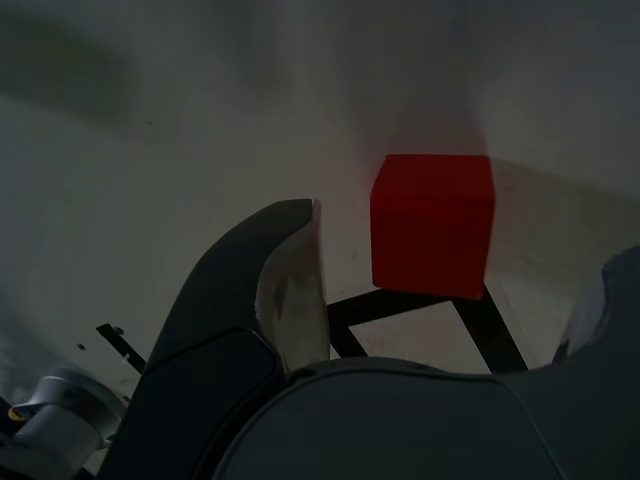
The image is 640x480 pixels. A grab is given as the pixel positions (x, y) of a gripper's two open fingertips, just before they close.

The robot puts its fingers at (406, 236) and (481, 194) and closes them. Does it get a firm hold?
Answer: No

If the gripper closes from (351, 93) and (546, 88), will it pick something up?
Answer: No

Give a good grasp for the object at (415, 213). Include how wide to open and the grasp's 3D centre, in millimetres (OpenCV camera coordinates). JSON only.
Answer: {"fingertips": [[355, 205], [519, 211]], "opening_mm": 60, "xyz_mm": [44, -12, 147]}

